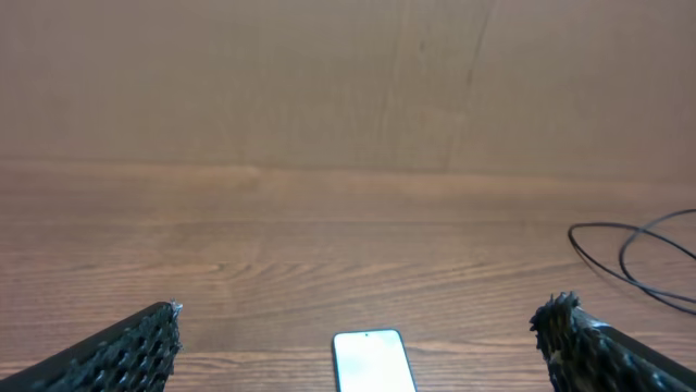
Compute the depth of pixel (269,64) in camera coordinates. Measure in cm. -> 56.8 cm from the camera.
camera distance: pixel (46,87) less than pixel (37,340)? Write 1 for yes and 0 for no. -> 0
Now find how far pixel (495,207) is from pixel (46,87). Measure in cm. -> Close to 76.1 cm.
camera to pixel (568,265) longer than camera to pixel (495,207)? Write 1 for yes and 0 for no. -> 0
